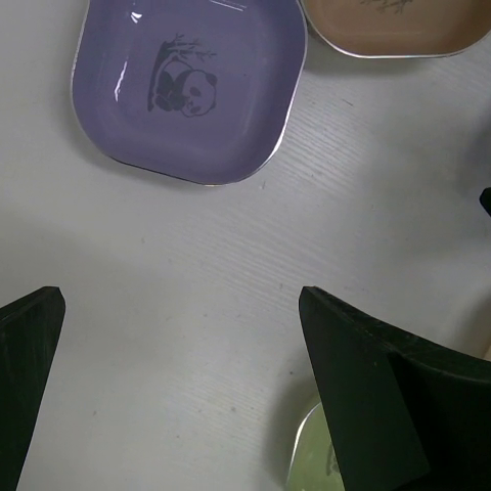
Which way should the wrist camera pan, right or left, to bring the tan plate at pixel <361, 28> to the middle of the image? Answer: Right
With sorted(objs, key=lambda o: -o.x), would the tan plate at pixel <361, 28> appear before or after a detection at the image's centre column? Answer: Before
